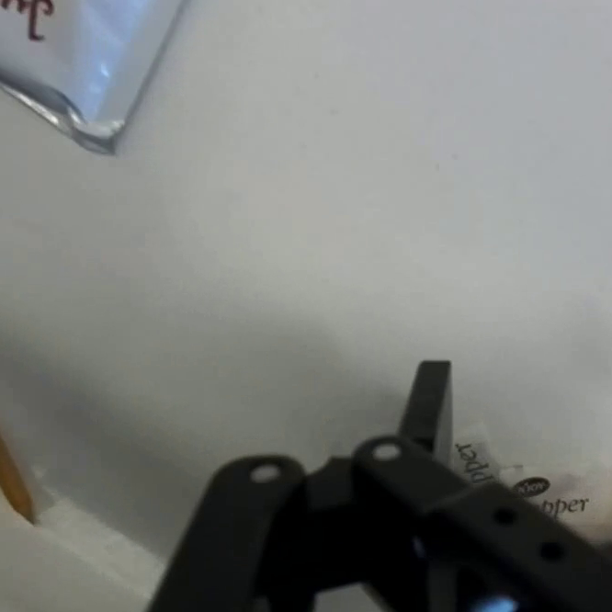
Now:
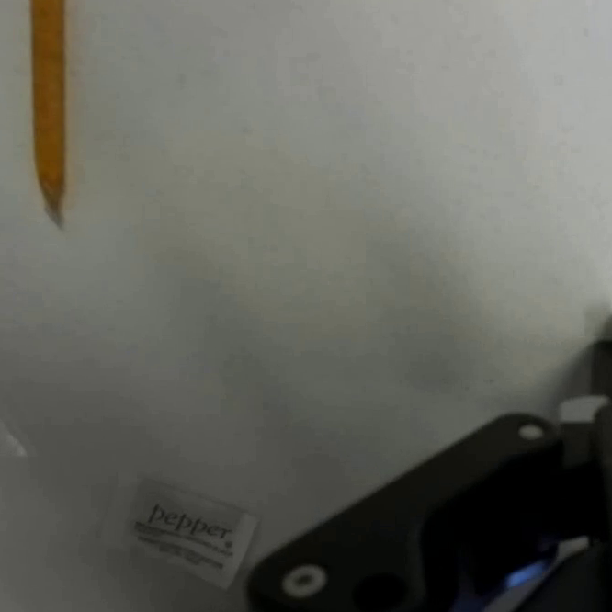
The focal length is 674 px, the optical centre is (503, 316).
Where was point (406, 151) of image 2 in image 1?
[241, 395]
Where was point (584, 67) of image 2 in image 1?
[333, 300]
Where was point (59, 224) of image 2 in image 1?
[39, 526]
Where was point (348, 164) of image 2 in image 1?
[207, 418]
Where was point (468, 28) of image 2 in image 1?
[242, 307]
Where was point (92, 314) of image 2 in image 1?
[87, 571]
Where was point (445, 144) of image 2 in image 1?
[265, 382]
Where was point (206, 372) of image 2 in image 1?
hidden
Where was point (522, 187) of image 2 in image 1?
[331, 388]
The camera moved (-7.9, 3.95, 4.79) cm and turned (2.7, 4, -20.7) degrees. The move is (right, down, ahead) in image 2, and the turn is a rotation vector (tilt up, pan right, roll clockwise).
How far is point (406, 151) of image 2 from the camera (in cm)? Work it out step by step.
Same point in image 1: (241, 395)
Lens distortion: small
Corrected for the turn = (241, 395) rotated by (-2.7, -4, 20.7) degrees = (168, 320)
Parallax in x = 168 - 406 = -238 px
Pixels from centre = 168 - 503 = -335 px
Depth = (focal length × move right - pixels from centre × move ahead) / parallax = (674 × (-7.9) - (-335) × 4.79) / (-238) = (-5324.6 - (-1604.65)) / (-238) = -3719.95 / (-238) = 15.6 cm
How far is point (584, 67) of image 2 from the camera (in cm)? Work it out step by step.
Same point in image 1: (333, 300)
Lens distortion: small
Corrected for the turn = (333, 300) rotated by (-2.7, -4, 20.7) degrees = (295, 262)
Parallax in x = 295 - 584 = -289 px
Pixels from centre = 295 - 503 = -208 px
Depth = (focal length × move right - pixels from centre × move ahead) / parallax = (674 × (-7.9) - (-208) × 4.79) / (-289) = (-5324.6 - (-996.32)) / (-289) = -4328.28 / (-289) = 15.0 cm
